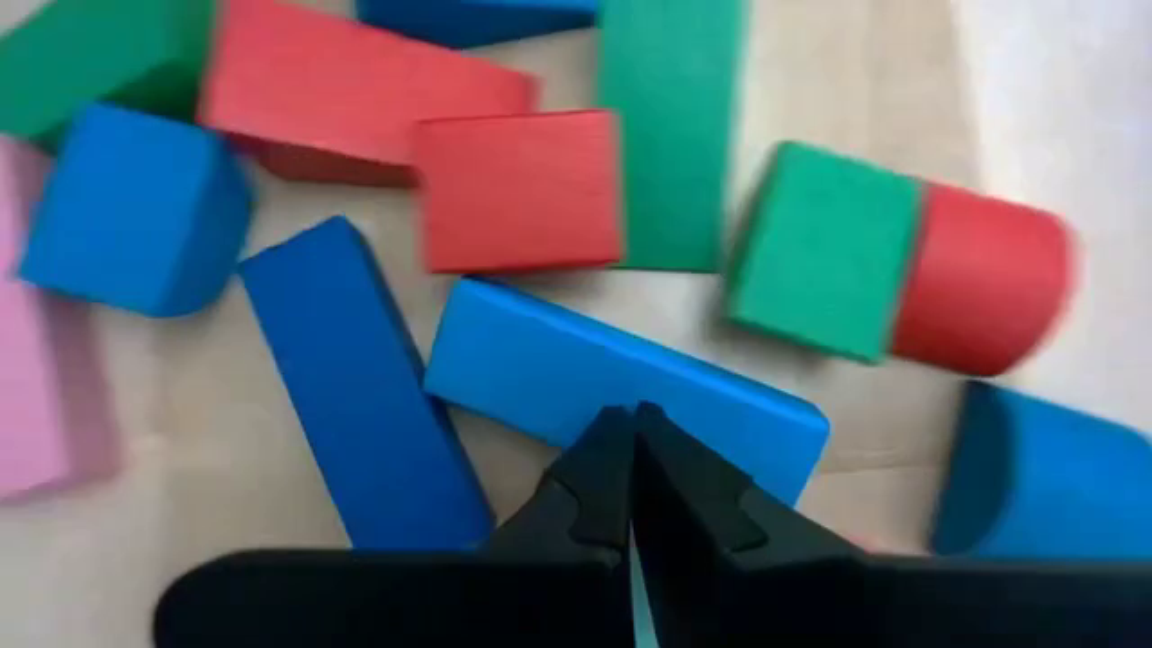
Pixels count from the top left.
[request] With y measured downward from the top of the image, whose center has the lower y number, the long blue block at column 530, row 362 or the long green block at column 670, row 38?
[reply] the long green block
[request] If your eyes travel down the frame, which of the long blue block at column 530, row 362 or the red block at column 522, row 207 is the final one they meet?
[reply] the long blue block
